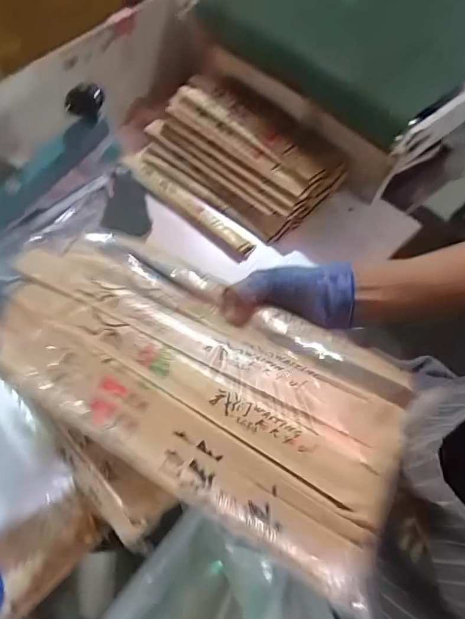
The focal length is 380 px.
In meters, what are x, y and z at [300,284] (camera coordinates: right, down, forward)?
(0.053, -0.016, 0.329)

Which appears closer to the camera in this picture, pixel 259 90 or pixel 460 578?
pixel 460 578

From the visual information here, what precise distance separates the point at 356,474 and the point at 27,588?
0.385 m

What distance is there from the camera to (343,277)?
34.0 cm

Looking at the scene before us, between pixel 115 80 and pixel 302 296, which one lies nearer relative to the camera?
pixel 302 296

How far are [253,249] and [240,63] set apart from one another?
1.083 ft

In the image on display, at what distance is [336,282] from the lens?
338mm

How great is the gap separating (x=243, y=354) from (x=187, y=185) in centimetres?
48.1

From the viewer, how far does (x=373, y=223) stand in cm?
64.5

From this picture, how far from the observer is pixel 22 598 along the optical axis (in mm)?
339

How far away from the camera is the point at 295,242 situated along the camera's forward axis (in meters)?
0.612

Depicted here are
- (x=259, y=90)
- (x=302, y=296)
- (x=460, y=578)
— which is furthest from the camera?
(x=259, y=90)

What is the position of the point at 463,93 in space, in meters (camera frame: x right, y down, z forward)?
(0.276, -0.253, 0.566)

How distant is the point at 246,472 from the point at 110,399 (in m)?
0.095

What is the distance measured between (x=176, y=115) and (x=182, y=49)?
0.420 ft

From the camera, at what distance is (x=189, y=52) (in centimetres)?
74.0

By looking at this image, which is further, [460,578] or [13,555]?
[13,555]

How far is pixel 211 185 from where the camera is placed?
656mm

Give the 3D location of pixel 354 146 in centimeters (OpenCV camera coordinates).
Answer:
(15.6, -20.7, 58.3)

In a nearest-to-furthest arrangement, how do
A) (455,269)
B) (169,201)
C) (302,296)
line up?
(302,296) < (455,269) < (169,201)

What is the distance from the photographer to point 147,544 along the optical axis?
1.171ft

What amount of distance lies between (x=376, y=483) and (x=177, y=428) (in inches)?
4.53

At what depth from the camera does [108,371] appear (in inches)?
9.14
